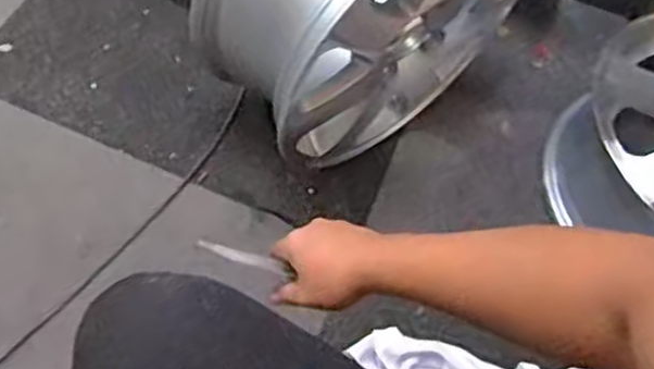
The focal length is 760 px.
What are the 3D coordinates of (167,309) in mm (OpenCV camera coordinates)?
(-93, 72, 443)

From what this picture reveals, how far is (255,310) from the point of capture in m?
0.474

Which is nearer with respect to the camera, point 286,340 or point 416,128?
point 286,340

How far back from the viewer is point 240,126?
1055 mm

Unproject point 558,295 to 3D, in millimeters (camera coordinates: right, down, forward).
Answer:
(149, 71, 503)

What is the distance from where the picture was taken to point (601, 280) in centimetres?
47.5

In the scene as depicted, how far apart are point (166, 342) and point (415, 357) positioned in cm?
55.0

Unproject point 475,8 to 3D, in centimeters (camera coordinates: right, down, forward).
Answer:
(19.6, -23.5, 101.2)

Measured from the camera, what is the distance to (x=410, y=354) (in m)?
0.931

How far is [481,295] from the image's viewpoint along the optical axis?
55.4 cm

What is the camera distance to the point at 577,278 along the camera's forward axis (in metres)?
0.492

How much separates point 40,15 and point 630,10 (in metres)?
1.088

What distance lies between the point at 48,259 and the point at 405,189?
484 millimetres

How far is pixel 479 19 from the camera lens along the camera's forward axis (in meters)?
1.022

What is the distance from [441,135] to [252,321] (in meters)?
0.668

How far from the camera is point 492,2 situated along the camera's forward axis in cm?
100.8

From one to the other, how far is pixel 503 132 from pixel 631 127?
0.185 m

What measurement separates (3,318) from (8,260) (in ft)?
0.220

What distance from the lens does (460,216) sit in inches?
42.54
